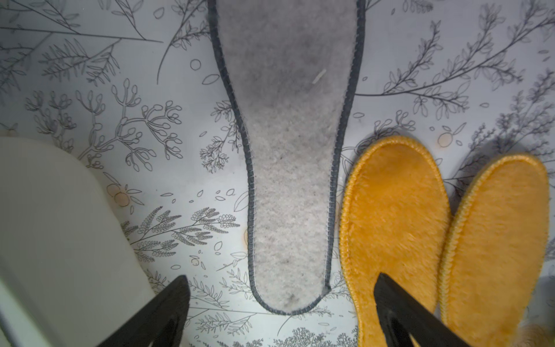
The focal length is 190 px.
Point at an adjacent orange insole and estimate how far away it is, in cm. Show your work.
Position in the image: (396, 217)
Edge pixels: (339, 237), (442, 248)
Apparent size = √((442 − 339)² + (248 − 237)²) = 104 px
Physical size ≈ 6.9 cm
Depth = focal length × physical size ÷ apparent size = 190 × 6.9 ÷ 104 = 12.6 cm
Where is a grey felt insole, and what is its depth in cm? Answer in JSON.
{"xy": [286, 40], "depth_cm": 10.9}
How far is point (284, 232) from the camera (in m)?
0.140
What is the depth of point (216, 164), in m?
0.132
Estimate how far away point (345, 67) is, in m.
0.112
